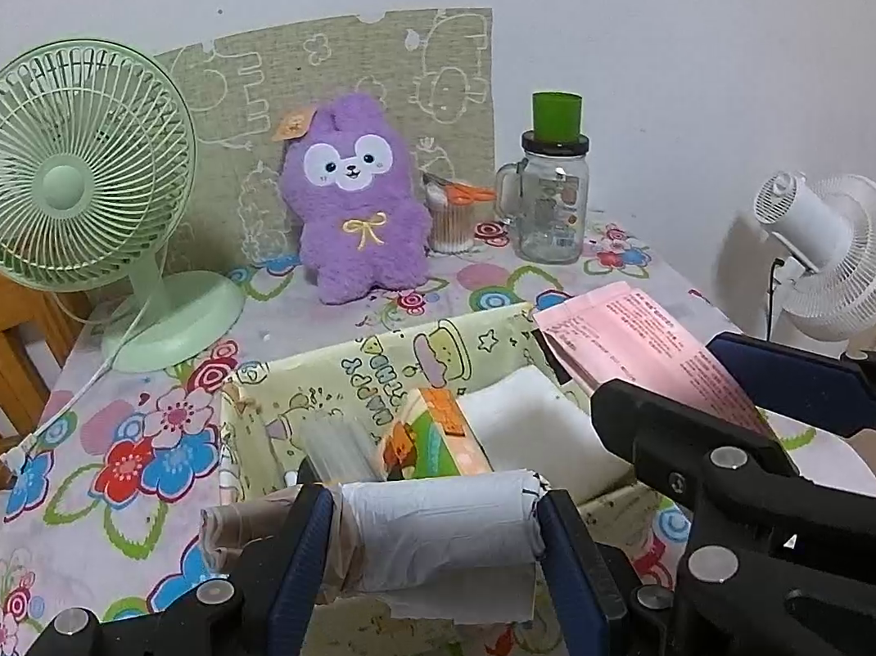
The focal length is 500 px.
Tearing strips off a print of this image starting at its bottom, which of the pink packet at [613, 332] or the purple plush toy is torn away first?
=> the pink packet
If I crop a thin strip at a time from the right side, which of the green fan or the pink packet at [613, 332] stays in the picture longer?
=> the green fan
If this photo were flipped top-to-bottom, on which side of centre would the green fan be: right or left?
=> left
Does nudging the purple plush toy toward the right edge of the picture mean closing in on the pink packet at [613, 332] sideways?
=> yes
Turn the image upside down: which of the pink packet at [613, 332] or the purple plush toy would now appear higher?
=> the pink packet
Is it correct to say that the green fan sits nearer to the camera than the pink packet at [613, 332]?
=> no
